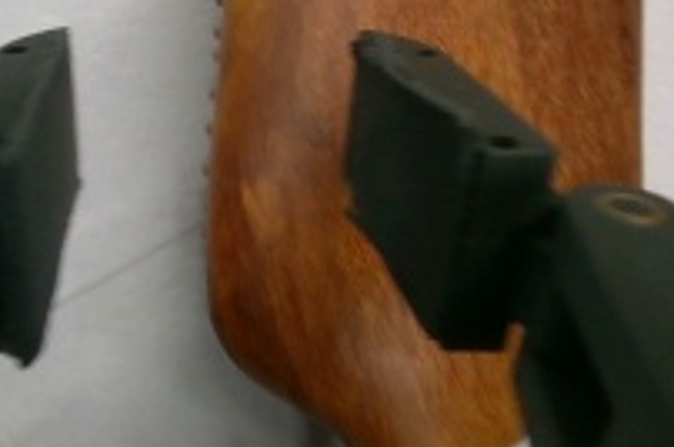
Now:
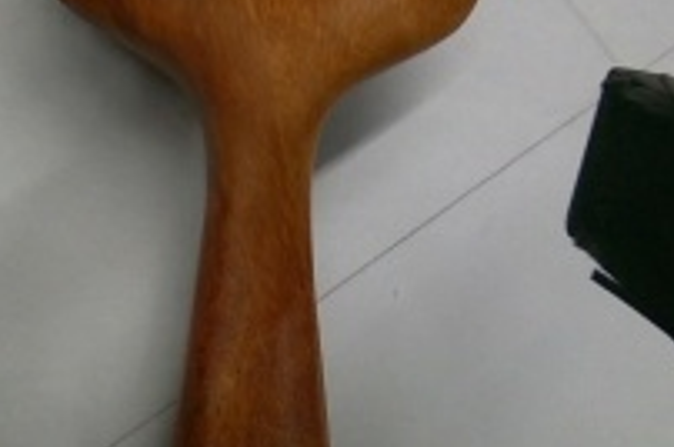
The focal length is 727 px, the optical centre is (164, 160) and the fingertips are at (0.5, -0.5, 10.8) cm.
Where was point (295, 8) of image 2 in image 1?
[463, 401]
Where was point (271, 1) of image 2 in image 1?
[441, 396]
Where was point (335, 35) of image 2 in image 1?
[499, 424]
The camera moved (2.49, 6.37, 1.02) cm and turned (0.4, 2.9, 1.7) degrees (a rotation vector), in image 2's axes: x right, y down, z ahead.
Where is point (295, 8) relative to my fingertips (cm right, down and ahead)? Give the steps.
In image 1: (463, 401)
Lens distortion: small
With the camera's turn undone = (463, 401) rotated by (-0.4, -2.9, -1.7) degrees = (428, 394)
Shift in y = 394 - 8 = 386 px
Pixels from centre = 394 - 160 = 234 px
Depth = (focal length * move down - pixels from centre * move ahead) / shift = (727 * 6.37 - 234 * 1.02) / 386 = (4630.99 - 238.68) / 386 = 4392.31 / 386 = 11.4 cm
Right of the camera = (x - centre x) * depth / focal length = (295 - 164) * 11.4 / 727 = 2.1 cm
Down from the camera = (y - centre y) * depth / focal length = (8 - 160) * 11.4 / 727 = -2.4 cm
From the fingertips = (right, down, depth) - fingertips = (2.1, -2.4, 11.4) - (0.5, -0.5, 10.8) = (1.6, -1.9, 0.6) cm
Between the fingers? maybe
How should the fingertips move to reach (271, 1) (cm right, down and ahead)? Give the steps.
In image 1: (441, 396)
Lens distortion: small
With the camera's turn undone = (441, 396) rotated by (-0.4, -2.9, -1.7) degrees = (407, 390)
Shift in y = 390 - 1 = 389 px
Pixels from centre = 390 - 160 = 230 px
Depth = (focal length * move down - pixels from centre * move ahead) / shift = (727 * 6.37 - 230 * 1.02) / 389 = (4630.99 - 234.6) / 389 = 4396.39 / 389 = 11.3 cm
Right of the camera = (x - centre x) * depth / focal length = (271 - 164) * 11.3 / 727 = 1.7 cm
Down from the camera = (y - centre y) * depth / focal length = (1 - 160) * 11.3 / 727 = -2.5 cm
From the fingertips = (right, down, depth) - fingertips = (1.7, -2.5, 11.3) - (0.5, -0.5, 10.8) = (1.2, -2.0, 0.5) cm
Between the fingers? maybe
